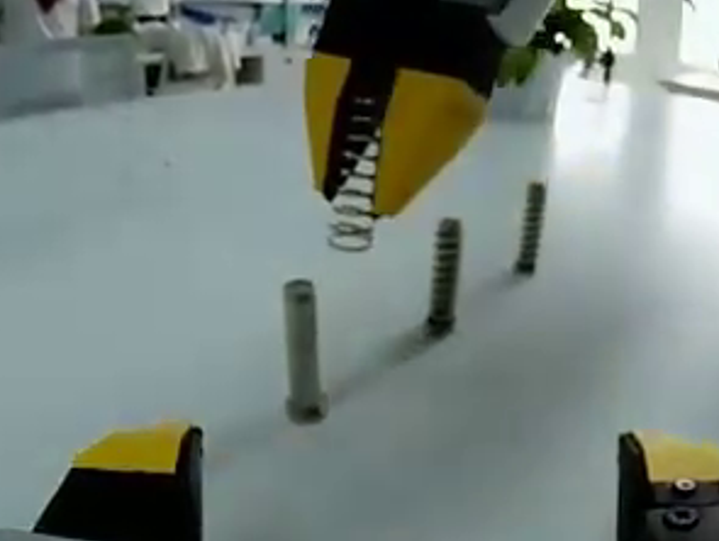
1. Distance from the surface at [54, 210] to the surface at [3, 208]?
0.067m
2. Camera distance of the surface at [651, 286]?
0.300m
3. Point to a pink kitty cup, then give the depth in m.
This image doesn't seem to have a pink kitty cup in it.
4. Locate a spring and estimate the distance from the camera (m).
[352, 188], 0.166m
